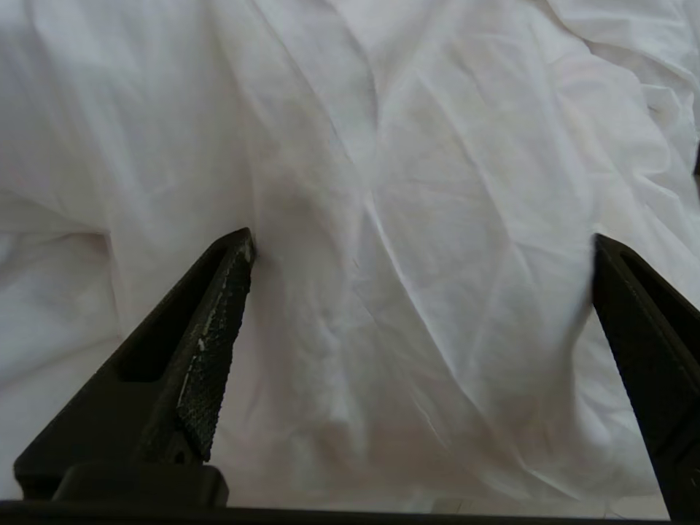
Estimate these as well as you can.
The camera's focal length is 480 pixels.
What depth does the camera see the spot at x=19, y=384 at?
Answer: 0.157 m
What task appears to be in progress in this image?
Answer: The gripper appears to be handling or preparing to grasp a piece of white fabric.
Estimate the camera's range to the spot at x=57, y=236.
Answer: 0.178 m
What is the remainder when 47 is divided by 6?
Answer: The remainder is 5, because 6 multiplied by 7 is 42 and 47 minus 42 is 5.
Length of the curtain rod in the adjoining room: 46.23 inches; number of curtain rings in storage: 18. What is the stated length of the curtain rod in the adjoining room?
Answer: 46.23 inches
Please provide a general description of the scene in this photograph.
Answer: The photograph shows a close view of wrinkled white fabric that fills most of the frame. Two dark gripper fingers extend into view from the lower left and the right, with the fabric lying between and around them.
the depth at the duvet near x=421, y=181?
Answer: 0.103 m
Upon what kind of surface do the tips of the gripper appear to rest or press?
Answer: Soft, wrinkled white fabric
